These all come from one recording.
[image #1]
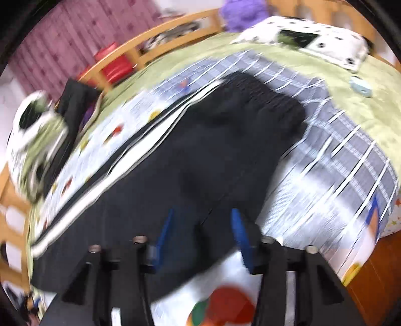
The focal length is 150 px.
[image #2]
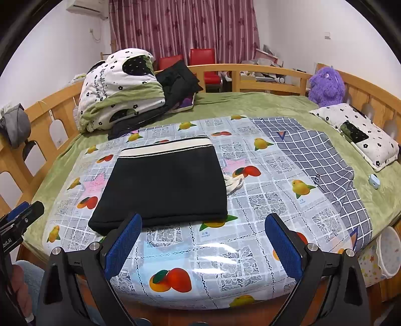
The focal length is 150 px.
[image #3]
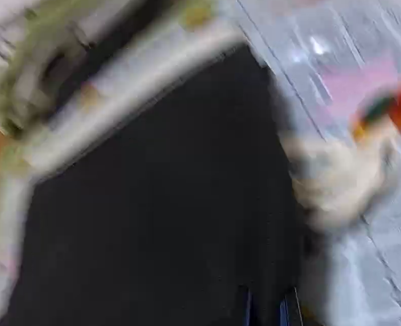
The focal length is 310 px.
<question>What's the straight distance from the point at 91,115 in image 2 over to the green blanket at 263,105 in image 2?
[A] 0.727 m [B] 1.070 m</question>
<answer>B</answer>
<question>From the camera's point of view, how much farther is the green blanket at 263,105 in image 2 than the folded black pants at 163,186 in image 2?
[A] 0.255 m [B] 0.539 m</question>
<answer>B</answer>
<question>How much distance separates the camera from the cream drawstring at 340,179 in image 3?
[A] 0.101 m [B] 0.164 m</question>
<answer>B</answer>
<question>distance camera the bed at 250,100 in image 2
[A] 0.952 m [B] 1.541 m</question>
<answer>A</answer>
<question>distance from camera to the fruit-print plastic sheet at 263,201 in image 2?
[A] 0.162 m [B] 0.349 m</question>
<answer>B</answer>
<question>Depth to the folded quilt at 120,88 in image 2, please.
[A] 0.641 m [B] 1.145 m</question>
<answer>A</answer>
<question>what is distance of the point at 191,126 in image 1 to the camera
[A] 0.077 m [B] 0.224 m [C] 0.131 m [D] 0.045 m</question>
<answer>B</answer>
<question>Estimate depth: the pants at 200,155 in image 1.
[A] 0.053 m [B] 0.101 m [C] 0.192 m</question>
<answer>C</answer>
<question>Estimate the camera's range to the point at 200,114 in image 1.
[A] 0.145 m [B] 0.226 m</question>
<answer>B</answer>
